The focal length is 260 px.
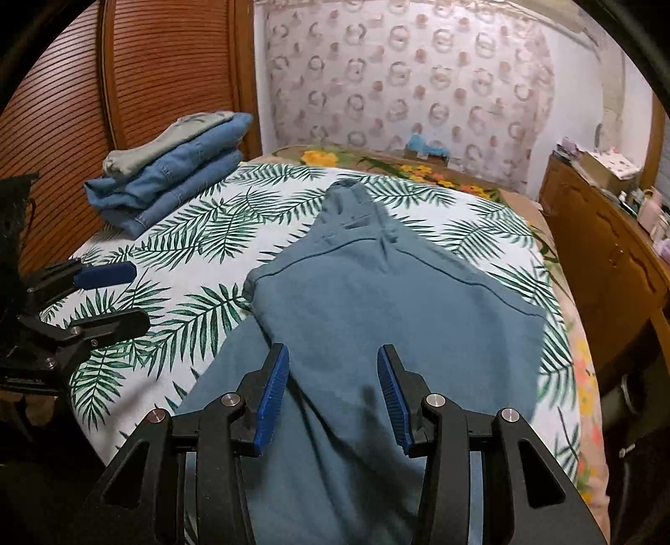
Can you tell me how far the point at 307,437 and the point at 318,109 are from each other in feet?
7.352

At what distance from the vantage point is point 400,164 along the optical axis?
46.86 inches

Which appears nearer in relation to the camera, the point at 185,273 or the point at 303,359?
the point at 303,359

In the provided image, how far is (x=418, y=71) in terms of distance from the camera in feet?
4.248

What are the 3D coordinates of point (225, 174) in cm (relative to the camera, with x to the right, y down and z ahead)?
(-17.4, -19.2, 38.5)

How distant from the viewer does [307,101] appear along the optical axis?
173.5 centimetres

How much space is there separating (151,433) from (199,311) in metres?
0.152

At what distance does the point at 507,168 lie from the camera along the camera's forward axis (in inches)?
58.51

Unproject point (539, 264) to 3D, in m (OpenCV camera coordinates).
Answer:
(0.251, -0.030, 0.242)

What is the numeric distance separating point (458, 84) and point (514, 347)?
1.992 m

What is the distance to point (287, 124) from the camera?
6.346 feet

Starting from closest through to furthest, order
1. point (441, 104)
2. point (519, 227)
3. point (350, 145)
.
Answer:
point (519, 227), point (441, 104), point (350, 145)

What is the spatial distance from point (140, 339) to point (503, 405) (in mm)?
266

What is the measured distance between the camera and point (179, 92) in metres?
0.676

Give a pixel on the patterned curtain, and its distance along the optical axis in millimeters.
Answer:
(418, 75), 1322 millimeters

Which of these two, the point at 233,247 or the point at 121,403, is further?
the point at 233,247

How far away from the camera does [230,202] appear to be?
338 millimetres

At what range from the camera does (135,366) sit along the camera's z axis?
15.4 centimetres

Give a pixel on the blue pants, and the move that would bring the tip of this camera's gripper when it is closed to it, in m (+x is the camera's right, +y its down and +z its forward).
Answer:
(377,302), offset (0.029, -0.028, 0.041)
